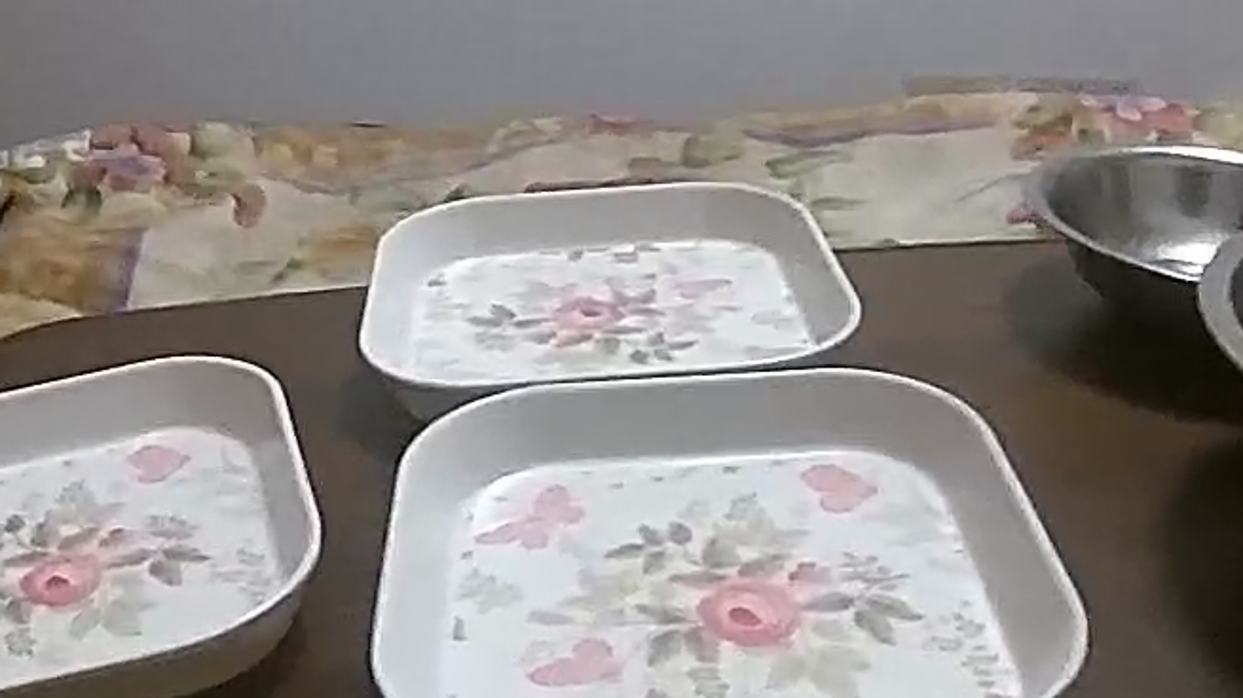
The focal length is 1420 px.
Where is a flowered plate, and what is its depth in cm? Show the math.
Position in the image: (670, 587)
Edge pixels: (378, 607), (1062, 564)
Size in the image = √((1062 - 378)² + (607 - 564)²) = 685 px
Actual size ≈ 15.0 cm
Distance = focal length · actual size / size in the image = 1420 · 15.0 / 685 = 31.1 cm
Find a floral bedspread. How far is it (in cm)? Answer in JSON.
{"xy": [112, 219], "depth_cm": 129.1}
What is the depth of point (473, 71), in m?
2.19
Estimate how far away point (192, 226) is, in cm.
129.9
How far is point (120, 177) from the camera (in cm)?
136.1
